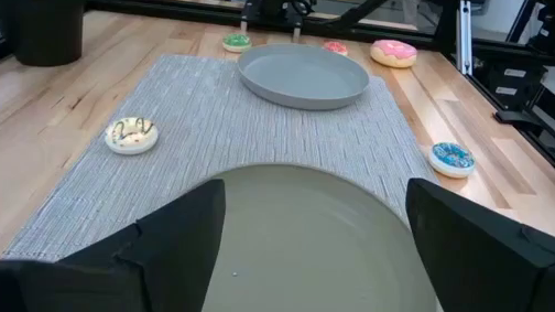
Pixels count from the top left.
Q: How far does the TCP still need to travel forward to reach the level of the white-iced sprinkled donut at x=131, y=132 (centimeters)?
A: It's 23.5 centimeters.
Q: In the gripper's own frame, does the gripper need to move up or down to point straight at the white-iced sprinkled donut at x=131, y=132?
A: The gripper should go down.
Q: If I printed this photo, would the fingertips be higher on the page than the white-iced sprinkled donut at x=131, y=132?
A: No.
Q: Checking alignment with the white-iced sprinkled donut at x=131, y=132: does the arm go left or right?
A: left
